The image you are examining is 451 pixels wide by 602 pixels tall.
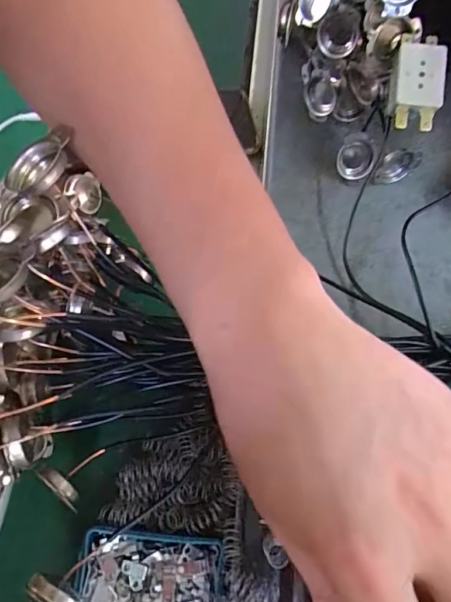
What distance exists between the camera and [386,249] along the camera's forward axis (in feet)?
1.01

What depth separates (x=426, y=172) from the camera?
349 millimetres

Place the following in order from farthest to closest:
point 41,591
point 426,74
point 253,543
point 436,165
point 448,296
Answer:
point 436,165 > point 448,296 > point 426,74 > point 253,543 > point 41,591

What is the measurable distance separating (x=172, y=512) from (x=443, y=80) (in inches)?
11.71

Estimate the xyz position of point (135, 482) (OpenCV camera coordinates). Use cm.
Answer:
(-4.9, 9.8, 23.7)

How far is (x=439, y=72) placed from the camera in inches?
10.63

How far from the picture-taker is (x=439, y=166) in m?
0.36

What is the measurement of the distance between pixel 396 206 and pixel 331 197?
5.0 centimetres

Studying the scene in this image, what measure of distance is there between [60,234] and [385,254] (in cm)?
21.8

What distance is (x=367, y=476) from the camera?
0.441ft

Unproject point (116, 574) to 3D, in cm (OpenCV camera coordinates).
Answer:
(-5.5, 13.6, 21.9)

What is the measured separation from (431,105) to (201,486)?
10.42 inches

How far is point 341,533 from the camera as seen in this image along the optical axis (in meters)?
0.13

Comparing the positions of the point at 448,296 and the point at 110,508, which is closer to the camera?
the point at 110,508

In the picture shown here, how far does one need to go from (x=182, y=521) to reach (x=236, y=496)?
3.1 centimetres

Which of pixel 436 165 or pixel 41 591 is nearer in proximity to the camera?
pixel 41 591

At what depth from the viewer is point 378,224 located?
31.5 cm

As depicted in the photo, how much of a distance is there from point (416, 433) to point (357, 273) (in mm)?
167

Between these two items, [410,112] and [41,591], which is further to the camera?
[410,112]

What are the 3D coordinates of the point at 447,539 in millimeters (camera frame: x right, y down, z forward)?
(68, 73, 133)

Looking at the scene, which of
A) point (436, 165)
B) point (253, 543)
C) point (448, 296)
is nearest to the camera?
point (253, 543)

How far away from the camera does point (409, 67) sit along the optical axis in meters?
0.27

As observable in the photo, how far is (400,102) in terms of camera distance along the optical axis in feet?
0.89
